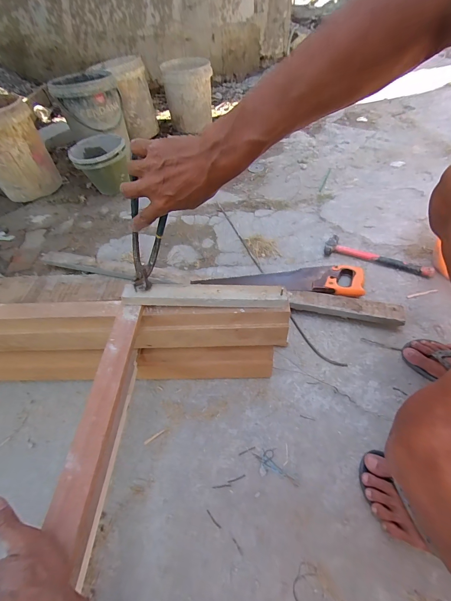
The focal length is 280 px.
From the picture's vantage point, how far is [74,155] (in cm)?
115.6

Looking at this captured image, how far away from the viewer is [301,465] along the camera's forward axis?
545 millimetres

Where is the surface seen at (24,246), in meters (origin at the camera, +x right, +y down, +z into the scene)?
(-0.746, -0.199, 1.037)

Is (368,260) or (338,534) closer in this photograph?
(338,534)

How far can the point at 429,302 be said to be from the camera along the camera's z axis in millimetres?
756

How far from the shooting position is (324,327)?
2.441 feet

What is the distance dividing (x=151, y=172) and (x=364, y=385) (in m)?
0.61

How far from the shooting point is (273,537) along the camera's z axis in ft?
1.57

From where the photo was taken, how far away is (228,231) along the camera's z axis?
3.387 ft

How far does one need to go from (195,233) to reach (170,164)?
71.7 cm

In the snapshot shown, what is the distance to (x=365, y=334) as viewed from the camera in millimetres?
714

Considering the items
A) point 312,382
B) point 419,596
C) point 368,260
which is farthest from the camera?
point 368,260

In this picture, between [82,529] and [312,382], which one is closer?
[82,529]

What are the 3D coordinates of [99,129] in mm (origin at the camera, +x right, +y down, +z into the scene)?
(-575, -782, 1278)

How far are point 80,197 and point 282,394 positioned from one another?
1.23 metres

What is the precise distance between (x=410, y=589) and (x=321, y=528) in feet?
0.45

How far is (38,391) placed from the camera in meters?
0.69

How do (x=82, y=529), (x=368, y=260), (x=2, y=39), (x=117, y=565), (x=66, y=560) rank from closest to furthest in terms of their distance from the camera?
(x=66, y=560)
(x=82, y=529)
(x=117, y=565)
(x=368, y=260)
(x=2, y=39)

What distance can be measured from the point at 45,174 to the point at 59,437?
3.819 ft

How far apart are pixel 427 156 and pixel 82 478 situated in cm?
170.9

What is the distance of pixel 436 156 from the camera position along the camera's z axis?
127.9 centimetres

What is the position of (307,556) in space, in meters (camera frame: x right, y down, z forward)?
(0.135, 0.422, 0.460)
